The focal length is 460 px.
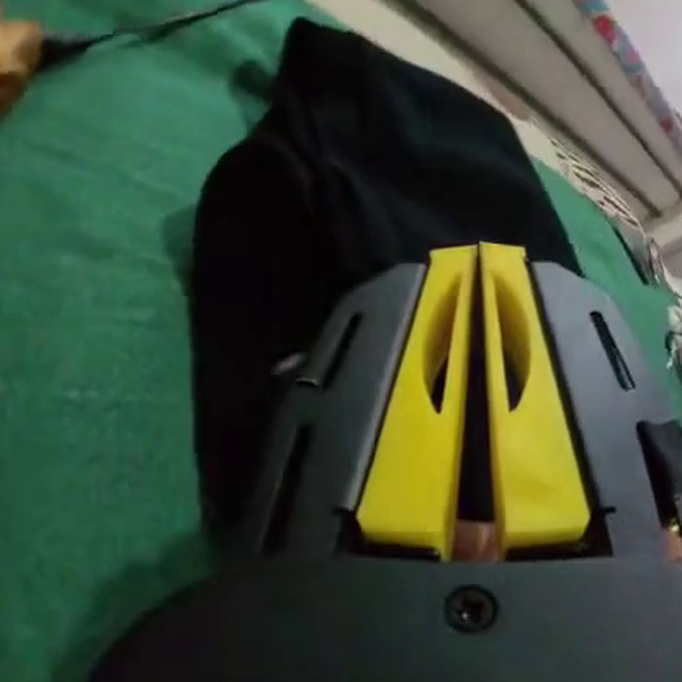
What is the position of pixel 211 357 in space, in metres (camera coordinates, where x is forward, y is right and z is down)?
(0.293, -0.082, 0.011)

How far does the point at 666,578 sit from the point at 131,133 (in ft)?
1.292

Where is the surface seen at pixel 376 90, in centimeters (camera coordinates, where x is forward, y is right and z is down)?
(40.9, 2.5, -24.2)

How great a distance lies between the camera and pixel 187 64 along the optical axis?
38.7 cm

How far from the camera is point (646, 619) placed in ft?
0.144

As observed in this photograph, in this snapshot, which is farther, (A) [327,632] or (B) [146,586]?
(B) [146,586]

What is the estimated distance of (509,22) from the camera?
1.241 metres

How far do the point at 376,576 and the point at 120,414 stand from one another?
9.35 inches

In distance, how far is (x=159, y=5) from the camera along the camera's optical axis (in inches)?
14.52

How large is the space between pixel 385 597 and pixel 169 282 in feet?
0.931

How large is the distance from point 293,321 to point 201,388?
0.250ft

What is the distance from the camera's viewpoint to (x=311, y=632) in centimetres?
5.5

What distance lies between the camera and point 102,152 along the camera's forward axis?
0.304m

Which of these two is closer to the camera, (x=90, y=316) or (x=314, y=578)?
(x=314, y=578)

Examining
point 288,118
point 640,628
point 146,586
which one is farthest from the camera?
point 288,118

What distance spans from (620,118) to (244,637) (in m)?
2.376

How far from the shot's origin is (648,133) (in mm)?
1838

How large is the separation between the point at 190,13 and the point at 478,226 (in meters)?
0.379

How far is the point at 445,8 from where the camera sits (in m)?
1.201

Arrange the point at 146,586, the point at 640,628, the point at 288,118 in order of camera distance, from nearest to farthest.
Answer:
the point at 640,628 → the point at 146,586 → the point at 288,118

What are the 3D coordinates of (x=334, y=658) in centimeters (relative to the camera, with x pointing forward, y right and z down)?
(5.2, -0.3, 3.9)

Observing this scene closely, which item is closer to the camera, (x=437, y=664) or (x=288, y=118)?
(x=437, y=664)

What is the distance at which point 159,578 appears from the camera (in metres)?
0.230
